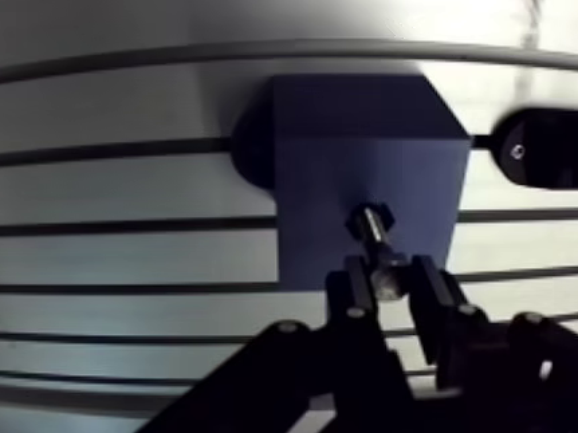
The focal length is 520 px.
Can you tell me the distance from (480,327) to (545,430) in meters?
0.05

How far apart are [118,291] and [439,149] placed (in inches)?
8.98

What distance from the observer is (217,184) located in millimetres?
275

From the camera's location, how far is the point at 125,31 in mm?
223

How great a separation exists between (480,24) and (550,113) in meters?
0.07

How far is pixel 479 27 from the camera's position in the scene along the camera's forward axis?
0.23 m

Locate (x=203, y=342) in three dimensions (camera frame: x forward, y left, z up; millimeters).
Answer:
(351, 60, -88)

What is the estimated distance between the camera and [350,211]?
0.20m

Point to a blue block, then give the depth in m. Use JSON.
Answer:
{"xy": [365, 170], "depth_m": 0.191}

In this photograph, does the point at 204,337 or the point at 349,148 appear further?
the point at 204,337

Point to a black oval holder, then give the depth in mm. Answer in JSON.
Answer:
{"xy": [570, 150], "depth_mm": 235}

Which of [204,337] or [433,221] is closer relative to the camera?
[433,221]

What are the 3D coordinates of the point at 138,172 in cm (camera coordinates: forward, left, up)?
(26.9, 8.1, 2.4)

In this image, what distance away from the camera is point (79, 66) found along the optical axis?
0.778 feet

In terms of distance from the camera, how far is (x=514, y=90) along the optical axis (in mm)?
245

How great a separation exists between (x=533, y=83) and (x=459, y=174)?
9.6 cm

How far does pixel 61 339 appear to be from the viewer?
1.150 ft

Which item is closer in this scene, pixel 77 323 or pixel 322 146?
pixel 322 146

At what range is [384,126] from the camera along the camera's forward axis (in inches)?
7.57
